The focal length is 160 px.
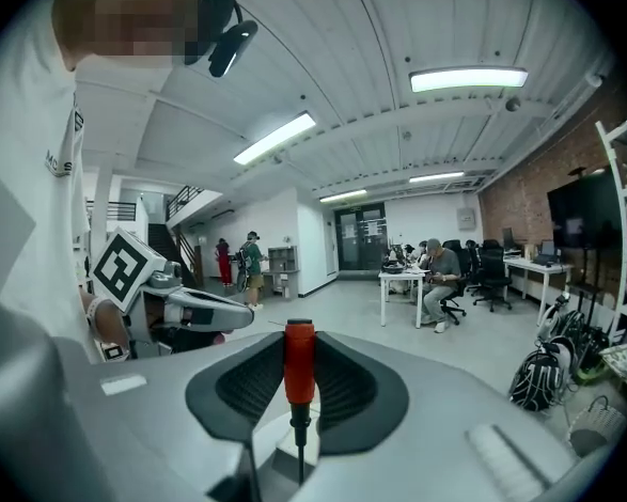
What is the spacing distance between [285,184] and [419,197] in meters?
3.91

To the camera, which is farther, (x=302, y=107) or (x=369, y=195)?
(x=369, y=195)

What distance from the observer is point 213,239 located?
512.8cm

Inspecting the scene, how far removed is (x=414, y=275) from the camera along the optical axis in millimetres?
1896

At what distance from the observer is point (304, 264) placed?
3829 millimetres

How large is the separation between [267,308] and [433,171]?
4611 mm

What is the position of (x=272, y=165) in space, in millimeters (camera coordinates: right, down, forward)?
(-666, -1449, 2479)

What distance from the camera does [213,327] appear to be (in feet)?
0.48

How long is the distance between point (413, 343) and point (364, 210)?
4.39 metres

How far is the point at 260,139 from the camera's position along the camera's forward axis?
1.54 meters

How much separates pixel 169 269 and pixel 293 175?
11.386 ft

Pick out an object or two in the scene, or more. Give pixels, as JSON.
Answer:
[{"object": "screwdriver", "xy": [299, 372]}]

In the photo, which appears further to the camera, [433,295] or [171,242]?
[171,242]

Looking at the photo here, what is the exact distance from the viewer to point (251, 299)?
3.09 meters

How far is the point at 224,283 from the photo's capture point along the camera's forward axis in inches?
156.60

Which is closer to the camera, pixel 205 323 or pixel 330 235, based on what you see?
pixel 205 323

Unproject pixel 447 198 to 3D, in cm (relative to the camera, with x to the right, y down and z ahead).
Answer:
(390.3, -152.9, 390.0)

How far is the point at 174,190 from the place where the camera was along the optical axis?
4.96m
